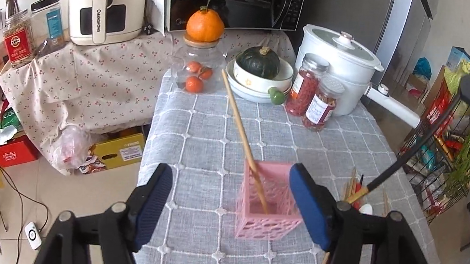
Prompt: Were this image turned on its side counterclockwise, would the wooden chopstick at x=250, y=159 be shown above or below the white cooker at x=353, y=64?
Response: below

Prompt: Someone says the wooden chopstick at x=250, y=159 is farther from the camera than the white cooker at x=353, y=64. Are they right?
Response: no

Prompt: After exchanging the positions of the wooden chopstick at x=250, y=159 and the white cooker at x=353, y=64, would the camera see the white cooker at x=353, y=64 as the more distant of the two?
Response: no

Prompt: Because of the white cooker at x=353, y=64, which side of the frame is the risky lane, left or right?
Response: right

